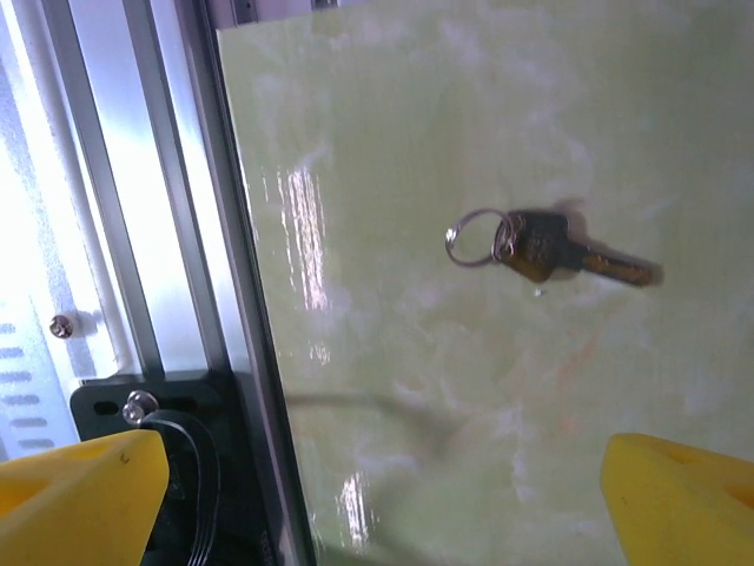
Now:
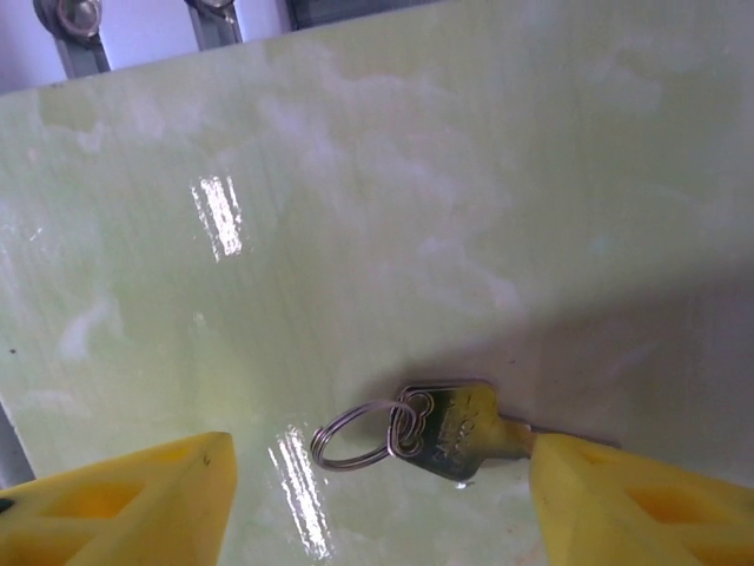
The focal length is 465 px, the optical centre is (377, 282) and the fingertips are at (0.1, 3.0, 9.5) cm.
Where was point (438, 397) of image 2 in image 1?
[528, 218]
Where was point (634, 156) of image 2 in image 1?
[670, 62]
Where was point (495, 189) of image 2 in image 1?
[578, 81]
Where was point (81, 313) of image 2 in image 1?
[309, 152]
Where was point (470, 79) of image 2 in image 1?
[568, 10]
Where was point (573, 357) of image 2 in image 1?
[621, 201]
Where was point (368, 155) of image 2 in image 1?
[500, 57]
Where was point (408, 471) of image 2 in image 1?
[502, 278]
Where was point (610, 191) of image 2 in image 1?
[653, 85]
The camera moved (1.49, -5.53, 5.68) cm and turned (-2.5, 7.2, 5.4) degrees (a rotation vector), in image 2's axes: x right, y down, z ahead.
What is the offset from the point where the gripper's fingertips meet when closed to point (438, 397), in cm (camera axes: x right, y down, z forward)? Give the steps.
In image 1: (528, 218)
Lens distortion: small
Corrected for the turn = (528, 218) rotated by (2.5, -7.2, -5.4) degrees = (459, 189)
Shift in y = 189 - 397 = -208 px
Pixels from centre = 189 - 282 = -93 px
Depth = (focal length * move down - pixels from centre * move ahead) / shift = (465 * (-5.53) - (-93) * 5.68) / (-208) = (-2571.45 - (-528.24)) / (-208) = -2043.21 / (-208) = 9.8 cm
Right of the camera = (x - centre x) * depth / focal length = (438 - 377) * 9.8 / 465 = 1.3 cm
Down from the camera = (y - centre y) * depth / focal length = (397 - 282) * 9.8 / 465 = 2.4 cm
From the fingertips = (right, down, depth) - fingertips = (1.3, 2.4, 9.8) - (0.1, 3.0, 9.5) = (1.2, -0.6, 0.3) cm
Between the fingers? maybe
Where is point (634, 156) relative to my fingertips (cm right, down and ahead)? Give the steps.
In image 1: (670, 62)
Lens distortion: small
Corrected for the turn = (670, 62) rotated by (2.5, -7.2, -5.4) degrees = (578, 29)
Shift in y = 29 - 156 = -127 px
Pixels from centre = 29 - 282 = -253 px
Depth = (focal length * move down - pixels from centre * move ahead) / shift = (465 * (-5.53) - (-253) * 5.68) / (-127) = (-2571.45 - (-1437.04)) / (-127) = -1134.41 / (-127) = 8.9 cm
Right of the camera = (x - centre x) * depth / focal length = (634 - 377) * 8.9 / 465 = 4.9 cm
Down from the camera = (y - centre y) * depth / focal length = (156 - 282) * 8.9 / 465 = -2.4 cm
From the fingertips = (right, down, depth) - fingertips = (4.9, -2.4, 8.9) - (0.1, 3.0, 9.5) = (4.8, -5.4, -0.6) cm
Between the fingers? no
